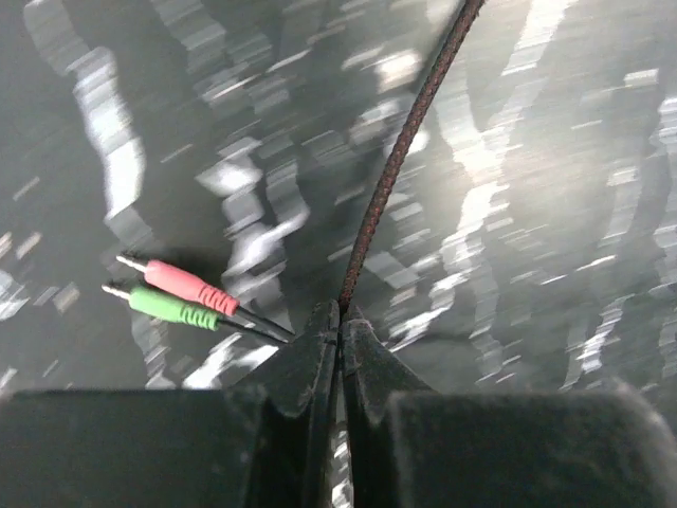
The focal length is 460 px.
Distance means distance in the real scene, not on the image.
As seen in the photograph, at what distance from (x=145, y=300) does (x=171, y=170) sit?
5.0 cm

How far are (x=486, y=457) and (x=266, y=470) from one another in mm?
20

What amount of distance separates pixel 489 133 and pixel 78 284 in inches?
6.21

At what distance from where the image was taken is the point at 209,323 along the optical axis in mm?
167

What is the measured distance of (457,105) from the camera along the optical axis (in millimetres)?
138

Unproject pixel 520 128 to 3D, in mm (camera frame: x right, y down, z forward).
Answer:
(56, -38, 139)

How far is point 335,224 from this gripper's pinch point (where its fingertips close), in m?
0.03

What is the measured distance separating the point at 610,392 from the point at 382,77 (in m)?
0.15

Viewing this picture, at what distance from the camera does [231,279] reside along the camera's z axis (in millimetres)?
170

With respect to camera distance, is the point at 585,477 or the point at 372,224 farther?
the point at 372,224

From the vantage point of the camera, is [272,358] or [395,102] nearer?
[272,358]

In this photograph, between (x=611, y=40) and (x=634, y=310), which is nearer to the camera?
(x=611, y=40)

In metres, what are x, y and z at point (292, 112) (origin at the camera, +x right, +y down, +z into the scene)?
(-0.014, -0.044, 0.142)

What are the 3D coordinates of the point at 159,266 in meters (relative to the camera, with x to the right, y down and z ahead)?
(-0.064, 0.004, 0.163)

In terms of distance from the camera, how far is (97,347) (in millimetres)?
189

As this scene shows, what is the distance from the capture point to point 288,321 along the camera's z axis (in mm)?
177

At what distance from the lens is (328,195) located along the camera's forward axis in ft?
0.50

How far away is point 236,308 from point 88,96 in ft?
0.28

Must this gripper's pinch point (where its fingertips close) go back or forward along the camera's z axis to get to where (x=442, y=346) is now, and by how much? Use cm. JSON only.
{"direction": "forward", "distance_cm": 2.8}

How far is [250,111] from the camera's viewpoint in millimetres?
143

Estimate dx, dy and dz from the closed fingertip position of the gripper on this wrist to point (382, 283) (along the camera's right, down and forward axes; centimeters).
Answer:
(1.6, -0.9, 1.7)

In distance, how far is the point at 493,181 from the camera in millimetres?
147

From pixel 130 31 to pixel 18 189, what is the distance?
7.1 cm

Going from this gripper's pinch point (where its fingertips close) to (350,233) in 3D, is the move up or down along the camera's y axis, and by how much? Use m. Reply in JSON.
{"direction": "up", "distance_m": 0.026}

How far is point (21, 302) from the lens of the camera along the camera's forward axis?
181 mm

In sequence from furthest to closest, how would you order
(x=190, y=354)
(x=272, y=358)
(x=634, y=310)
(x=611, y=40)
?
(x=190, y=354) > (x=634, y=310) > (x=611, y=40) > (x=272, y=358)

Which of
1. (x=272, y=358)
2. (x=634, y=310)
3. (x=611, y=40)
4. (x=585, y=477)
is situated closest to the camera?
(x=585, y=477)
